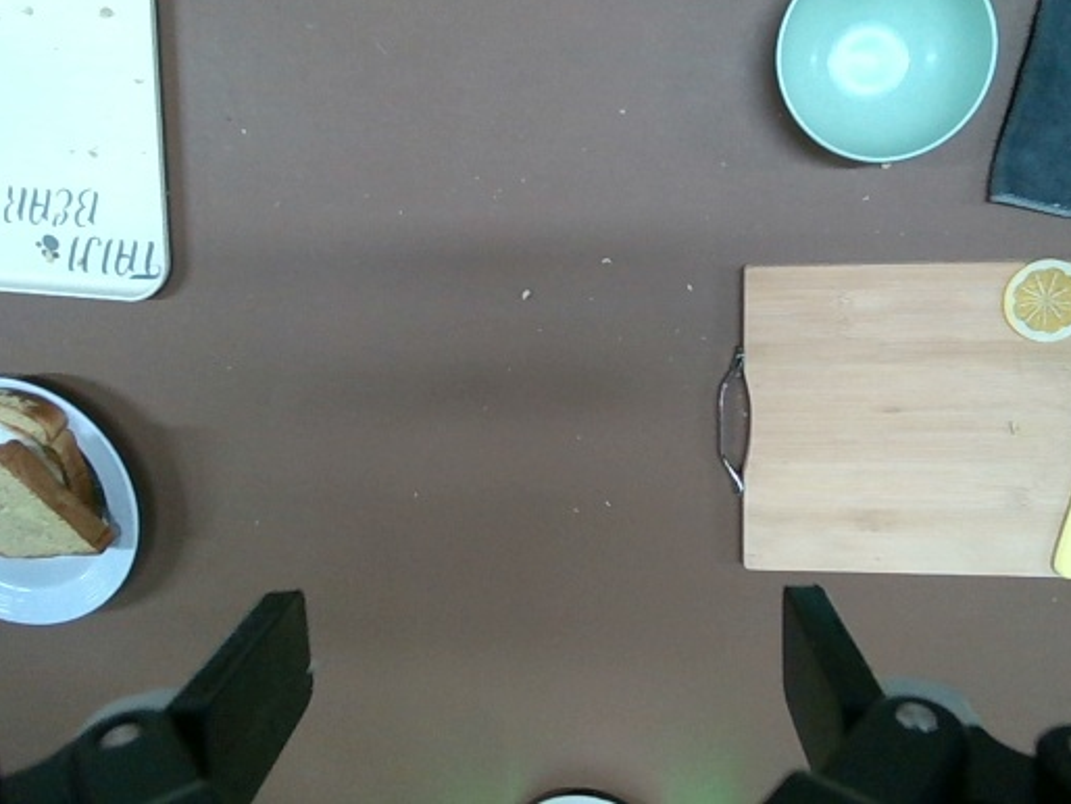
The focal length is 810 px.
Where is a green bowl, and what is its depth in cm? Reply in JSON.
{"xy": [890, 32], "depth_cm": 53.0}
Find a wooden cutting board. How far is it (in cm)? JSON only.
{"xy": [917, 434], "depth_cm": 58.4}
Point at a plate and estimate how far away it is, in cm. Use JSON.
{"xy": [46, 146], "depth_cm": 62.9}
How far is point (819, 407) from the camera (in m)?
0.59
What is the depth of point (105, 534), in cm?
64.3
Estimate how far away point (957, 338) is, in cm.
56.6
